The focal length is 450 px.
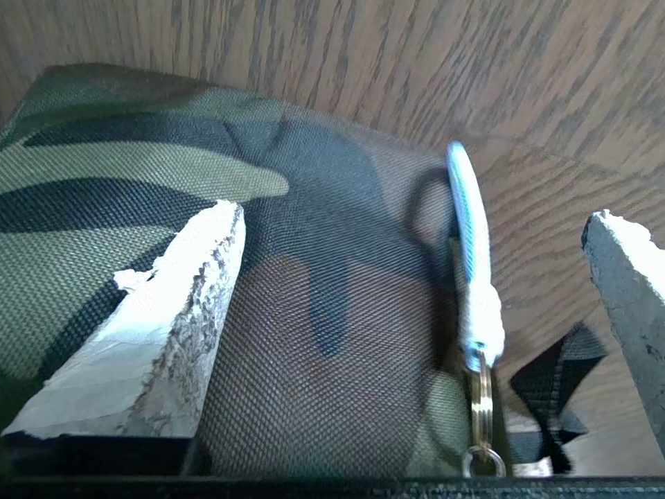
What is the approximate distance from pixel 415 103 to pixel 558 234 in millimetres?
107

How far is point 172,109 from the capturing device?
0.174 metres

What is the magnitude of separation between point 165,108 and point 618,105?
0.181 meters

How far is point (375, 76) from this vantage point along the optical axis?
0.188 m

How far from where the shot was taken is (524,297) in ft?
0.869

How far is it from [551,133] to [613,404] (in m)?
0.260

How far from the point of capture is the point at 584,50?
163mm

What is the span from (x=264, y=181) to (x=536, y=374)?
15.9 cm

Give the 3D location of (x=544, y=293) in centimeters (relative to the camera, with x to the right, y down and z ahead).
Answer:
(12.9, 2.7, 26.0)

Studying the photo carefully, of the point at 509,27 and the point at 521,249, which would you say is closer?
the point at 509,27

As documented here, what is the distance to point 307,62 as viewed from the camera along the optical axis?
0.622 feet

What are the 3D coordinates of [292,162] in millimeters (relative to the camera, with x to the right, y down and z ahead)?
(-15, -32, 170)

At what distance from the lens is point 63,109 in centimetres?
17.9

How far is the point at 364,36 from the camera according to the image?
17.7cm

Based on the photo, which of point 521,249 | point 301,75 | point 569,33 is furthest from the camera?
point 521,249

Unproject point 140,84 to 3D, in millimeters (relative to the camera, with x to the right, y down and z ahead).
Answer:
(-77, -66, 188)

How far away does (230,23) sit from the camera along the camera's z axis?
18.4 centimetres

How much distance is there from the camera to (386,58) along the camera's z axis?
18.2 cm

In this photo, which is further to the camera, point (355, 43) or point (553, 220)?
point (553, 220)

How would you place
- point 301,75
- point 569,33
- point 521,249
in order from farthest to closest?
point 521,249
point 301,75
point 569,33

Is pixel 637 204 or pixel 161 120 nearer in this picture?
pixel 161 120

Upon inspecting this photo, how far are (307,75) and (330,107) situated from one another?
0.017m

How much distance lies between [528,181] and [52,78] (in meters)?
0.212
